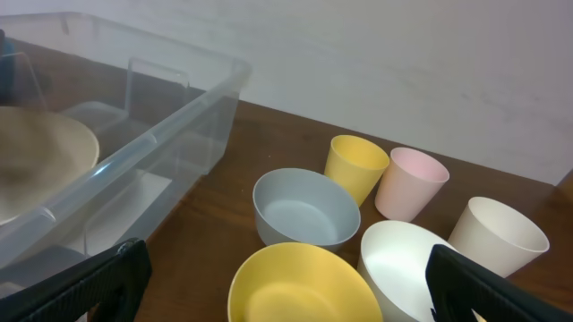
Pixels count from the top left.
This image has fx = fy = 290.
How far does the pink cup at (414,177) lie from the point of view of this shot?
0.342 m
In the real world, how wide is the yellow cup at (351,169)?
0.068 m
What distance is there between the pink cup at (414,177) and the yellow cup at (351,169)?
0.076 m
